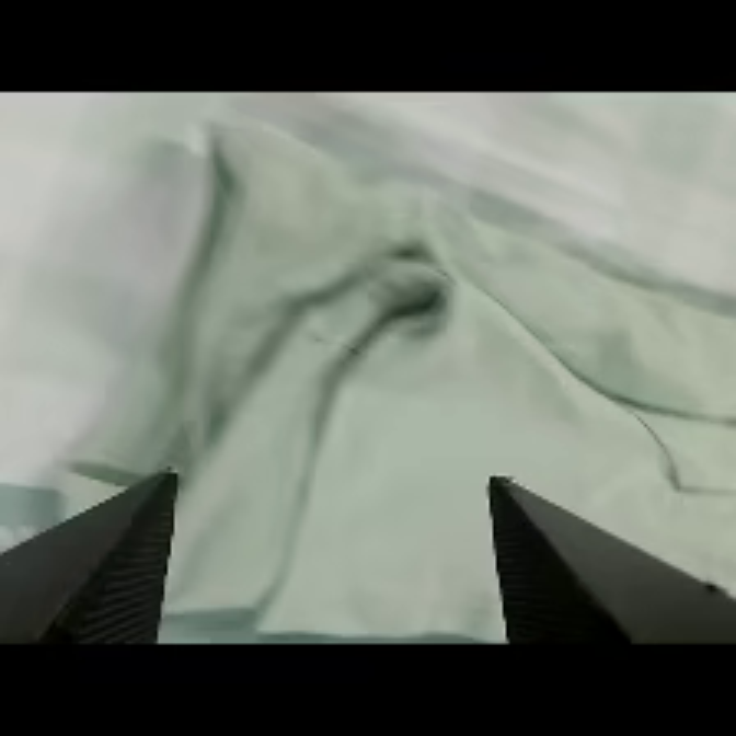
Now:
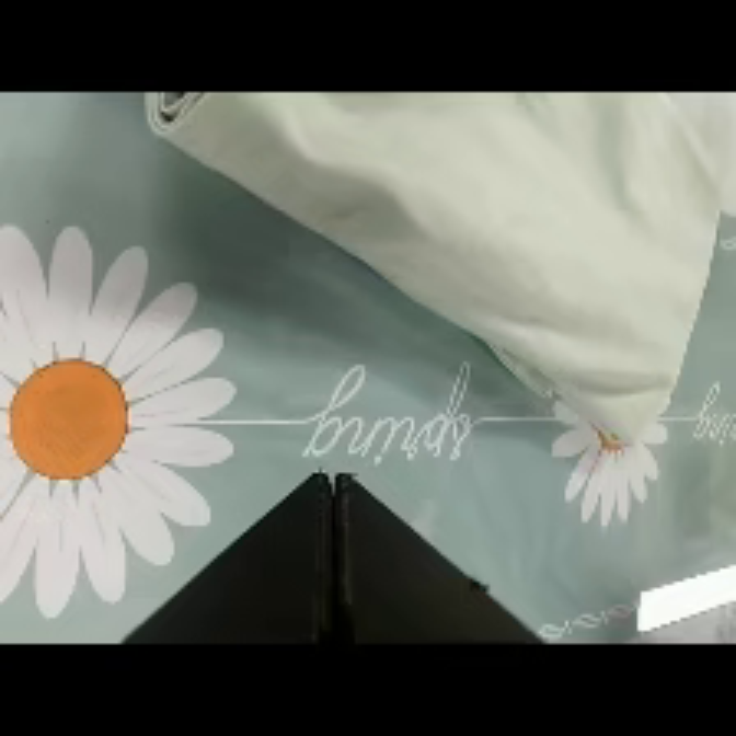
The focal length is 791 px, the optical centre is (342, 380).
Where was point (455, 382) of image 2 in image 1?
out of view
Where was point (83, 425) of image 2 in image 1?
out of view
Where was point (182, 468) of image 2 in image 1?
out of view
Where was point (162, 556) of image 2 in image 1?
out of view
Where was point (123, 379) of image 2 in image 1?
out of view
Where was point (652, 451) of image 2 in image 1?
out of view
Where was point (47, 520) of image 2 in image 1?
out of view
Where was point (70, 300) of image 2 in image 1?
out of view
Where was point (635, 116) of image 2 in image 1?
out of view
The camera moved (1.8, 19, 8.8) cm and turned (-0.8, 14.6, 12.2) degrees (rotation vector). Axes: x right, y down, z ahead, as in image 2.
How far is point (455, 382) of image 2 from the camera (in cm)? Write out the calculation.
Match in image 1: out of view, so can't triangulate
Estimated depth ≈ 35.5 cm
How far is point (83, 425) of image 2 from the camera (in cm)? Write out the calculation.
Match in image 1: out of view, so can't triangulate
Estimated depth ≈ 24.7 cm
